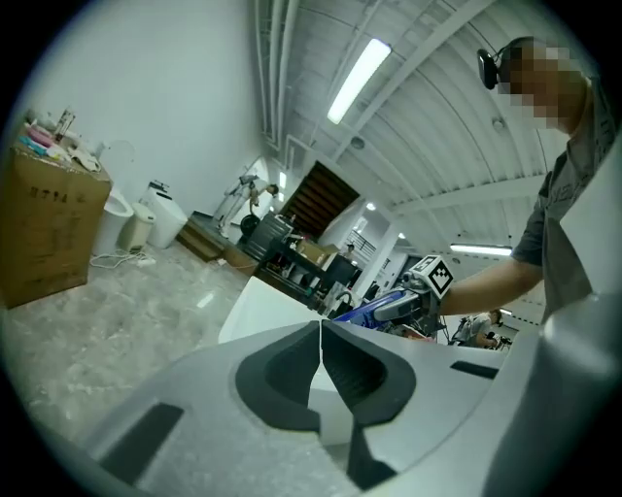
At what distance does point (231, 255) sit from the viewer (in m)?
2.31

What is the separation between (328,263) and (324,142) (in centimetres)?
243.3

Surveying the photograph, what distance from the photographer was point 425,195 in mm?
2159

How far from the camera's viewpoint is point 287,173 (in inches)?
156.22

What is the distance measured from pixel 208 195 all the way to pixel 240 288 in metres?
1.96

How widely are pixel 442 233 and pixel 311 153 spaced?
10.261ft

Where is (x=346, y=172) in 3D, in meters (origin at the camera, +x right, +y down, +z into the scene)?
(0.617, -1.506, 2.665)

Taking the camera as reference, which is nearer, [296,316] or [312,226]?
[296,316]

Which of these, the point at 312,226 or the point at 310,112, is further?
the point at 312,226

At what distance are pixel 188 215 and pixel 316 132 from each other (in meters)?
2.79

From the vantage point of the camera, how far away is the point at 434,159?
147.5 cm

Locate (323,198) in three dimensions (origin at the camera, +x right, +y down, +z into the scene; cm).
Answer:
(20.7, -129.6, 367.1)

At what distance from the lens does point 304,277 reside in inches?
117.79

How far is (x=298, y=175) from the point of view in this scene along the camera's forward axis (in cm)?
383.2

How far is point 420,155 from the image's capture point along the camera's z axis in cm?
158.6

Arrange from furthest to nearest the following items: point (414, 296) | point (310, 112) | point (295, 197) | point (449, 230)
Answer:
point (295, 197), point (449, 230), point (310, 112), point (414, 296)

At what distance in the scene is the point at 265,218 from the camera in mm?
2548

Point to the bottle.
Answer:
(360, 308)
